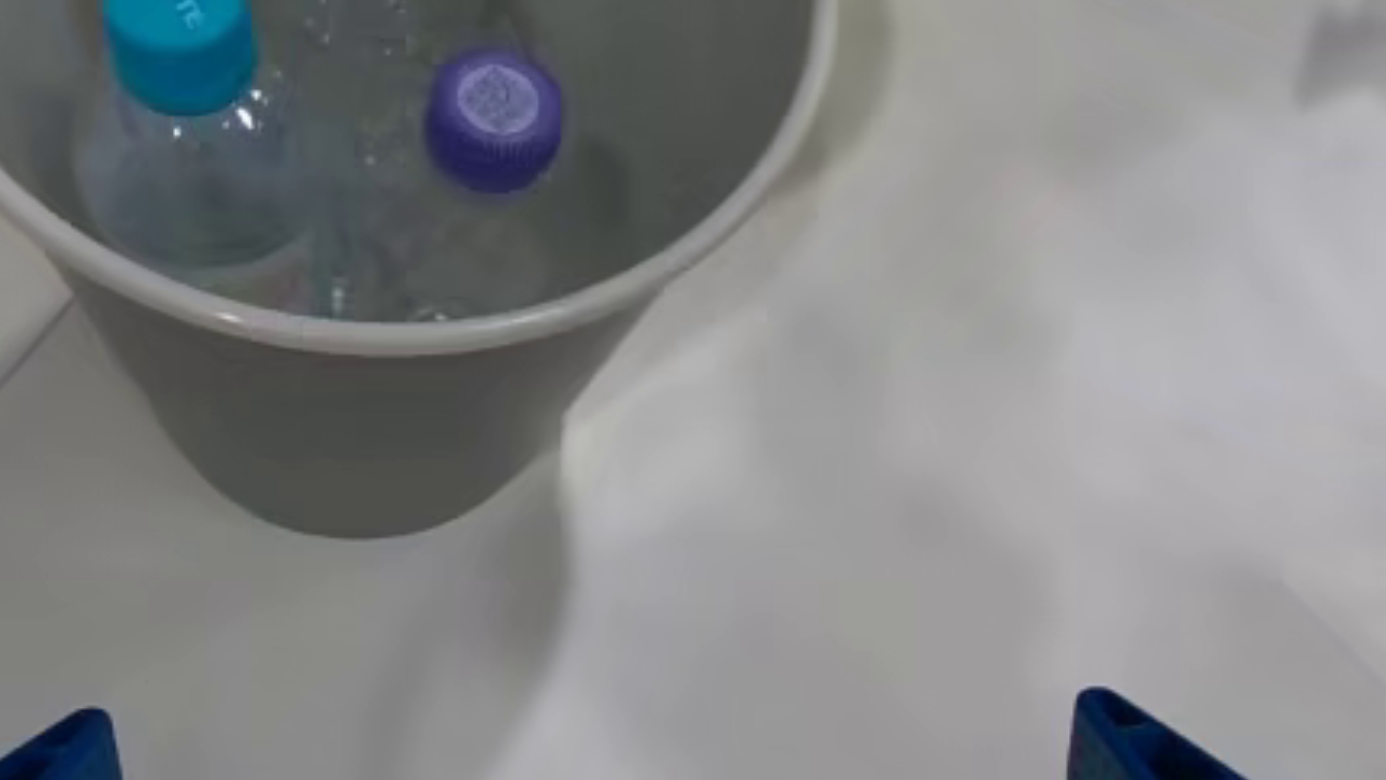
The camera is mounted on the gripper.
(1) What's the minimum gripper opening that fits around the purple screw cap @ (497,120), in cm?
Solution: ~3.1 cm
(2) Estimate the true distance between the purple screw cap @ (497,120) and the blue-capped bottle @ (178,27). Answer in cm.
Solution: ~7.1 cm
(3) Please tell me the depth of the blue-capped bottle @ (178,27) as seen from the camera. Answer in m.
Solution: ~0.273 m
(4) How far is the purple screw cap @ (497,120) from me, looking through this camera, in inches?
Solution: ~11.2 in
